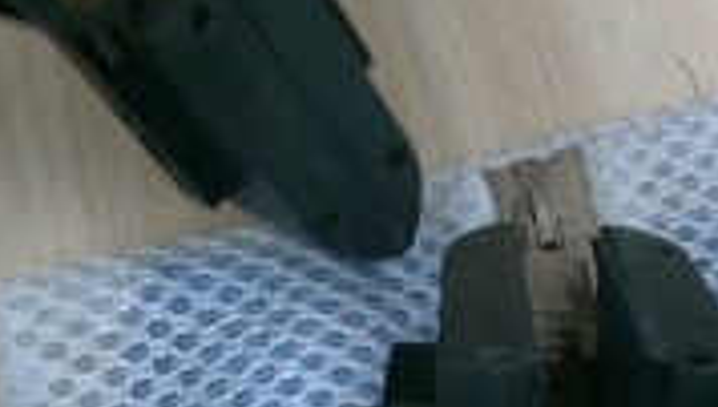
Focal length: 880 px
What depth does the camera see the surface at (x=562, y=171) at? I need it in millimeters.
106 millimeters.
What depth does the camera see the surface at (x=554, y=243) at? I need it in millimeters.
100 millimeters.
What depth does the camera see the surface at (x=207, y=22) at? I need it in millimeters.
89 millimeters.
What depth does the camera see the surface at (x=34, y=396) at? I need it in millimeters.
118 millimeters.
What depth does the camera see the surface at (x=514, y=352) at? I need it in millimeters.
71 millimeters.
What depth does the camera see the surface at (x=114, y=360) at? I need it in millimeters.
109 millimeters.
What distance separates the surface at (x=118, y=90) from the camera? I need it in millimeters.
94 millimeters.
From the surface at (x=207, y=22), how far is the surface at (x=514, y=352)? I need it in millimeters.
44 millimeters.
